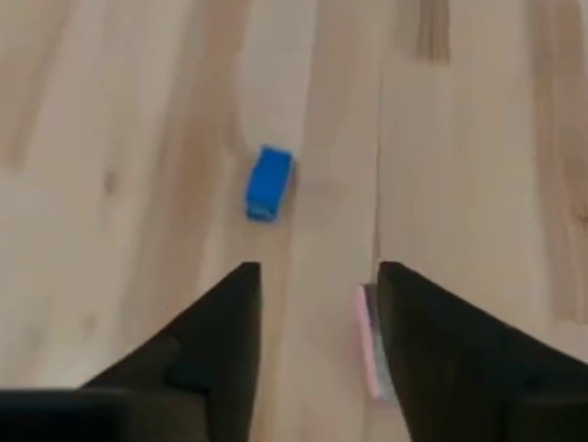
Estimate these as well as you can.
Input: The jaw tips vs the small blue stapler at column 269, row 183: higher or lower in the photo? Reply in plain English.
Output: The jaw tips are lower in the photo.
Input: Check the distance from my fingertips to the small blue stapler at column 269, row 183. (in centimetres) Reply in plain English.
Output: Distance from the fingertips to the small blue stapler at column 269, row 183: 16.1 centimetres.
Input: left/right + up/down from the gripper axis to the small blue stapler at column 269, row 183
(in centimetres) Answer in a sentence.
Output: It's 1.4 centimetres to the left and 3.2 centimetres down.
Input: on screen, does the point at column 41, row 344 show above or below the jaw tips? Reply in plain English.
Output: In the frame, the point at column 41, row 344 is below the jaw tips.
